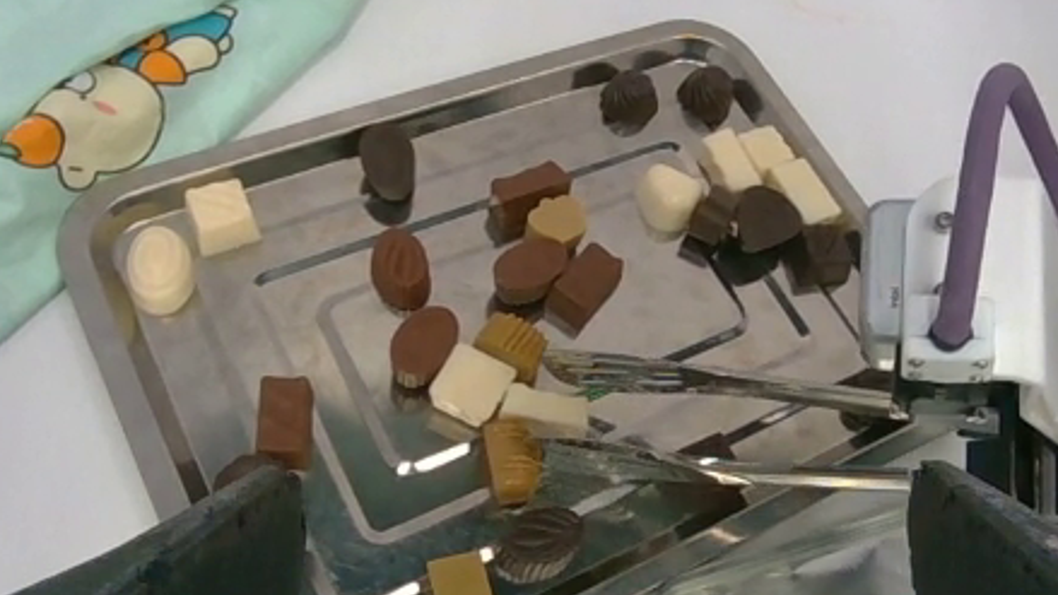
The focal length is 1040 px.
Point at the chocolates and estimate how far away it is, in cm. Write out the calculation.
Pixel: (401, 268)
Endpoints: (400, 230), (400, 311)
Apparent size = 311 - 230 = 81 px
Physical size: about 3.6 cm
Distance = focal length * physical size / apparent size = 1040 * 3.6 / 81 = 46.2 cm
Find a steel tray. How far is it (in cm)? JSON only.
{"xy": [302, 316], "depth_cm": 43.7}
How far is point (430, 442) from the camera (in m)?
0.422
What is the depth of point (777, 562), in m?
0.427
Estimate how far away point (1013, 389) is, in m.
0.262
